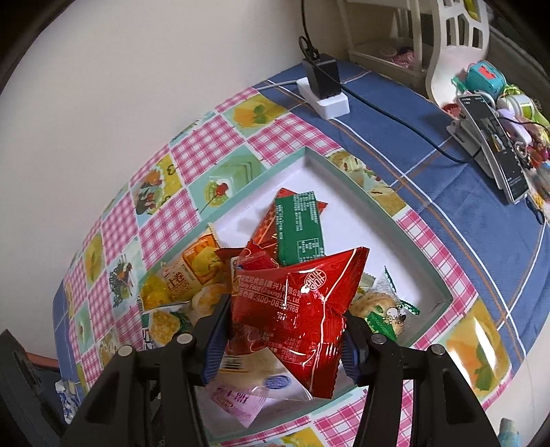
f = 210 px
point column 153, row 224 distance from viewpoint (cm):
32.2
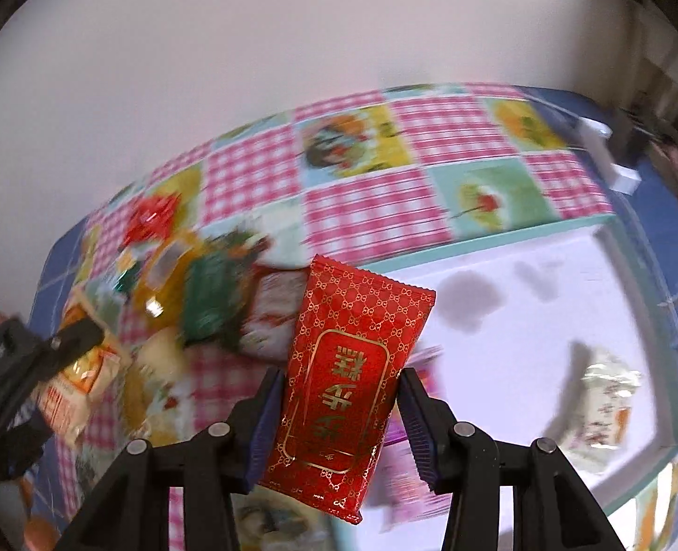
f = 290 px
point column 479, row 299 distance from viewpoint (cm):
20.3
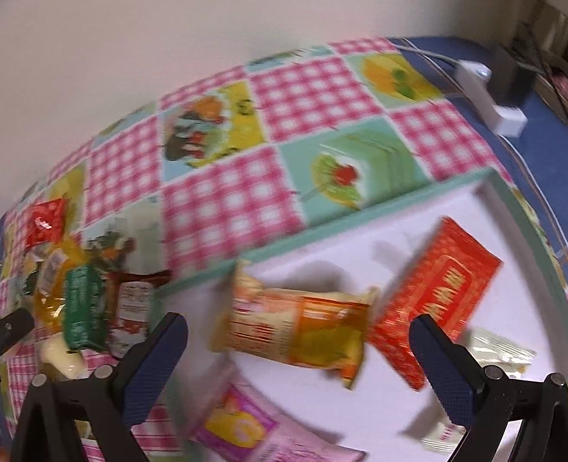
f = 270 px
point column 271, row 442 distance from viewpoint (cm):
11.7
